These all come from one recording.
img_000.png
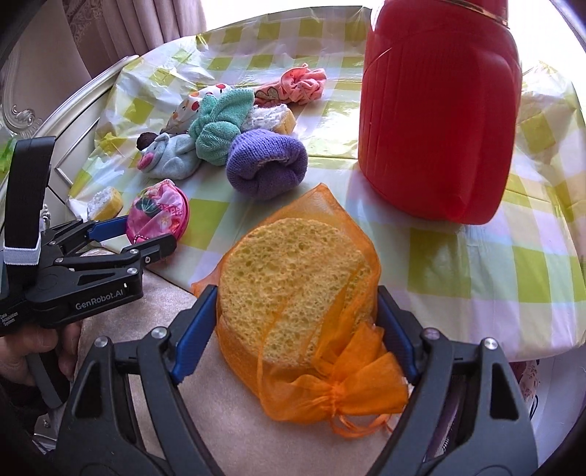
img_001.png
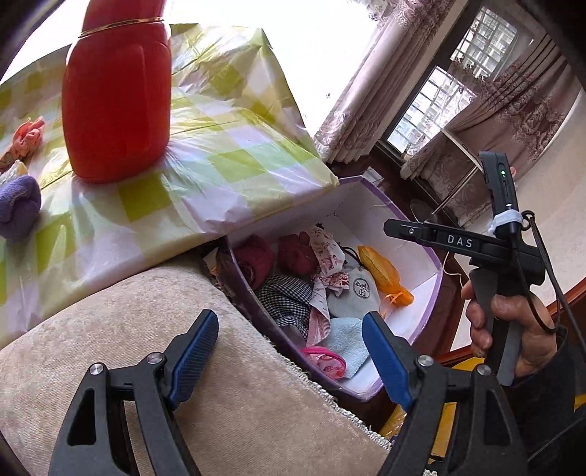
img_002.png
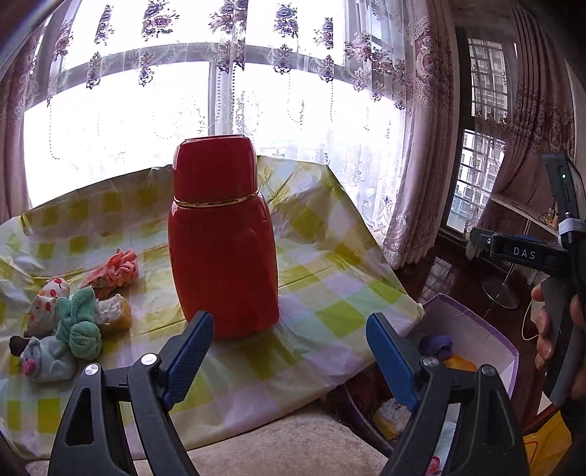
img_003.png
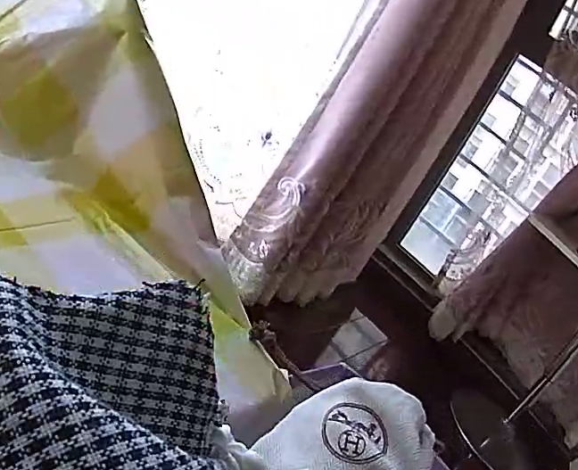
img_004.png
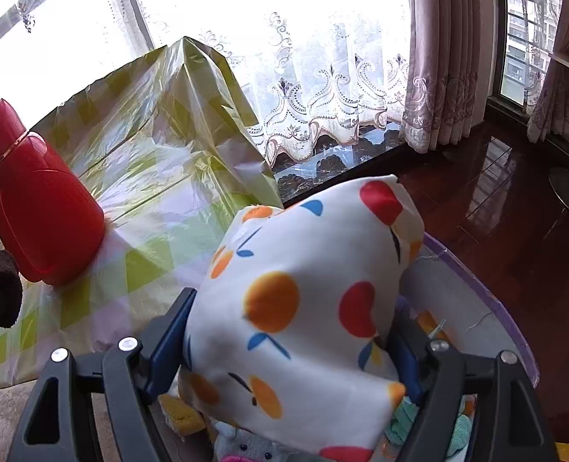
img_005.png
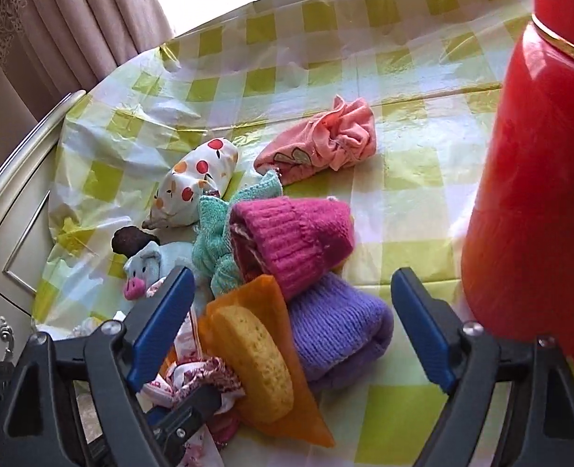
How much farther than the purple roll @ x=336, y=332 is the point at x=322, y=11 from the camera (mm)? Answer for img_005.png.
approx. 231 mm
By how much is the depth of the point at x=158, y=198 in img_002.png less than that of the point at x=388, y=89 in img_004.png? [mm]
447 mm
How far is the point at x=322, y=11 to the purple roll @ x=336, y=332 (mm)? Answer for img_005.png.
approx. 472 mm
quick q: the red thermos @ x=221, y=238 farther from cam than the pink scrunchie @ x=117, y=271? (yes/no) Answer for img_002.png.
no
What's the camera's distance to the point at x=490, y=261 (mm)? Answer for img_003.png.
approx. 1871 mm
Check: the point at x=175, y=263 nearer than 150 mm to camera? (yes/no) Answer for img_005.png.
no
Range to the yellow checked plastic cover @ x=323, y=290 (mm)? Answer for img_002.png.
approx. 352 mm
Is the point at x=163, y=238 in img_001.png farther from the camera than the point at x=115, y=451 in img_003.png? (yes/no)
yes
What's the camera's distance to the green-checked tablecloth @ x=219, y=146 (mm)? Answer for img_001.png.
approx. 261 mm
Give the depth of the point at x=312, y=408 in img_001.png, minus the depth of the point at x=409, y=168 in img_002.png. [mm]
-920 mm
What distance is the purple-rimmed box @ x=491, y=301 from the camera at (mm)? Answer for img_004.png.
approx. 171 mm
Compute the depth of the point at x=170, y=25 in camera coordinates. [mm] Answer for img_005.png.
approx. 475 mm
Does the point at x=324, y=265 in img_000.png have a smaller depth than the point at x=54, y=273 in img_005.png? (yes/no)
yes
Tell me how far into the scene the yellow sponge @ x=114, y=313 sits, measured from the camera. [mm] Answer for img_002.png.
approx. 234 mm
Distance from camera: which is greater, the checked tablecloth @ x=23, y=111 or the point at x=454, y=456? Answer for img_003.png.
the point at x=454, y=456
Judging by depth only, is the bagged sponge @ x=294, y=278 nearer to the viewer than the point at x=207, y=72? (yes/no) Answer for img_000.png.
yes
